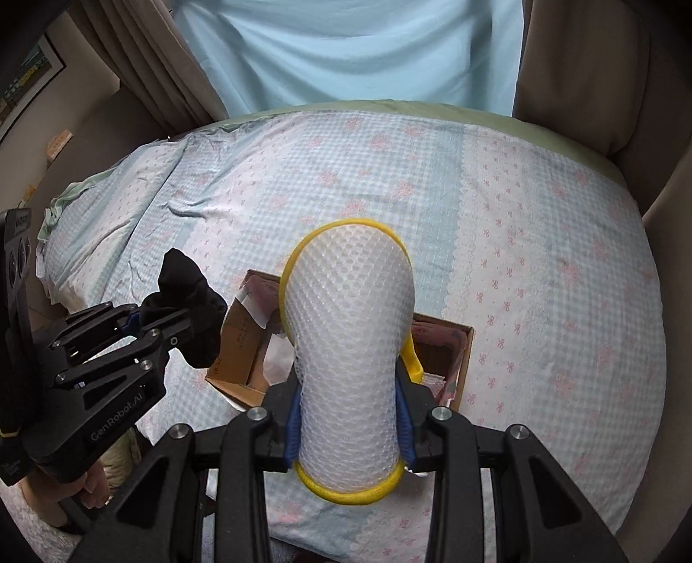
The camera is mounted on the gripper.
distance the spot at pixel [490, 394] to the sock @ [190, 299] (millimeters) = 382
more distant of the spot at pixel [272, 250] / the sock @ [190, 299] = spot at pixel [272, 250]
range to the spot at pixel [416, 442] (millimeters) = 72
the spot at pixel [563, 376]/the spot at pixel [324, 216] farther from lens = spot at pixel [324, 216]
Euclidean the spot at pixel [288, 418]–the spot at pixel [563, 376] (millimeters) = 430
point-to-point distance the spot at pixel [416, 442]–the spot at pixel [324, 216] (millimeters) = 479
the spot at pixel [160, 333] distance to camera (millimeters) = 118
